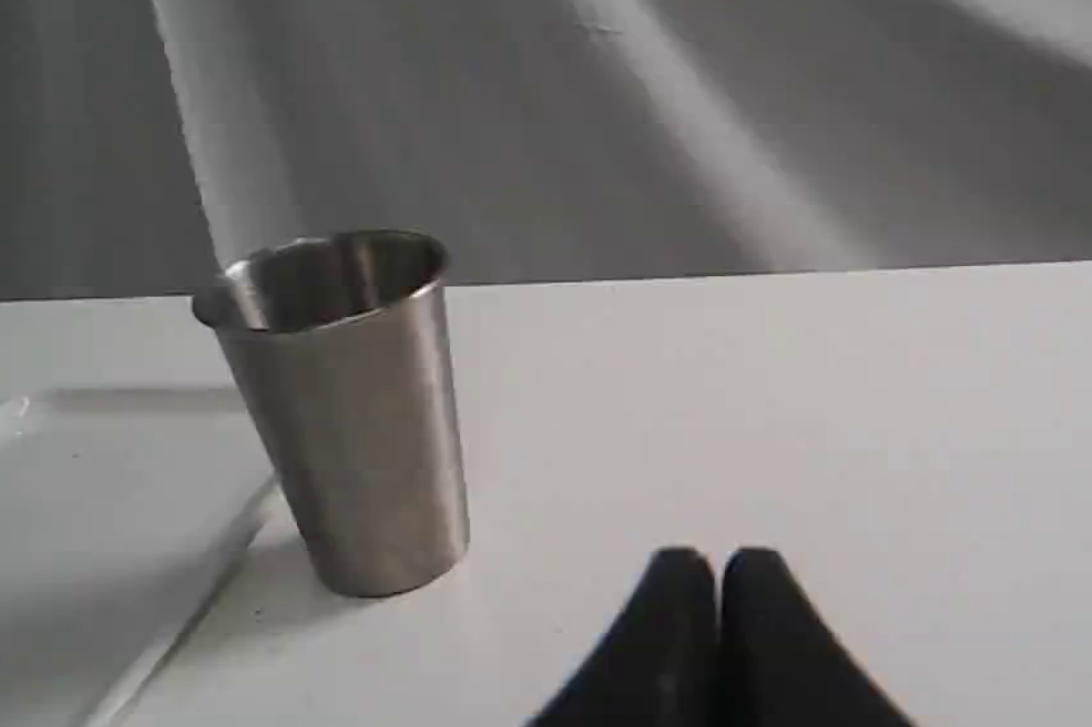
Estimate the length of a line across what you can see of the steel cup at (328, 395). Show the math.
True span ≈ 14.0 cm
Opposite edges: (316, 238), (345, 594)
Span in pixels = √((345 − 316)² + (594 − 238)²) = 357 px
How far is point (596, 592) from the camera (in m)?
0.44
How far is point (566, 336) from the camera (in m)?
0.64
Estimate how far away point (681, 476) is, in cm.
50.7
